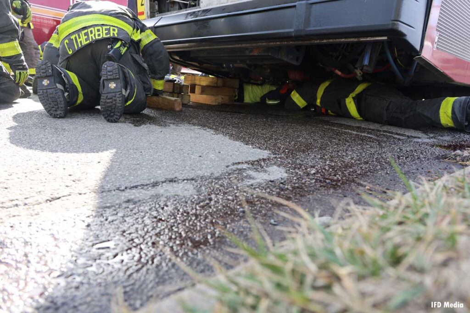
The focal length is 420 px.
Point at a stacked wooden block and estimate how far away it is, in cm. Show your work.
Location: (211, 90)
Edge pixels: (184, 82), (236, 92)
Size in the image = √((236 − 184)² + (92 − 82)²) = 53 px
Actual size ≈ 43.1 cm
Depth = focal length × actual size / size in the image = 420 × 43.1 / 53 = 341.5 cm
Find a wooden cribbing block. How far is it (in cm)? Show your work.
Location: (211, 81)
Edge pixels: (184, 79), (237, 83)
Size in the image = √((237 − 184)² + (83 − 79)²) = 53 px
Actual size ≈ 44.0 cm
Depth = focal length × actual size / size in the image = 420 × 44.0 / 53 = 348.7 cm
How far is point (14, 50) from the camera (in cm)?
272.9
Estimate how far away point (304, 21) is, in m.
1.978
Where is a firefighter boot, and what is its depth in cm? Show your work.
Location: (112, 91)
Edge pixels: (112, 62), (113, 122)
Size in the image = √((113 − 112)² + (122 − 62)²) = 60 px
Actual size ≈ 29.7 cm
Depth = focal length × actual size / size in the image = 420 × 29.7 / 60 = 207.9 cm
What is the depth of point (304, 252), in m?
0.891
